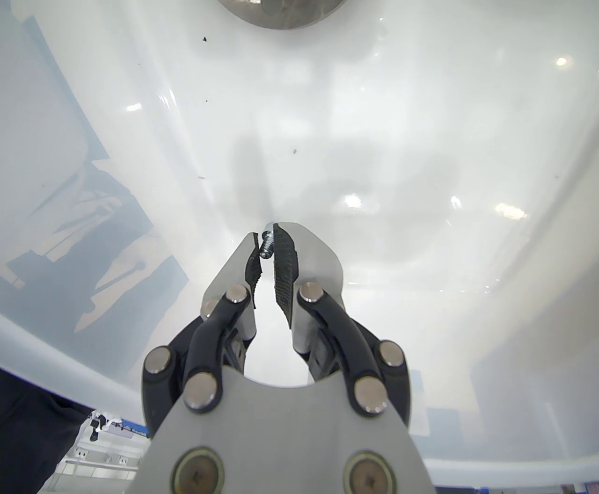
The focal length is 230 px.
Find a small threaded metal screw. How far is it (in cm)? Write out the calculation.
Position in the image: (266, 245)
Edge pixels: (266, 229), (266, 259)
Size in pixels = 259 − 229 = 30 px
True size ≈ 1.8 cm
Distance from the camera = focal length × true size ÷ size in pixels = 230 × 1.8 ÷ 30 = 13.8 cm
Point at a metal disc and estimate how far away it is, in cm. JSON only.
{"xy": [281, 10], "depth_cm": 6.4}
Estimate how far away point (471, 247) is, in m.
0.121
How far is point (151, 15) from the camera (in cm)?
7.5
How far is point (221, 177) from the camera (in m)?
0.117
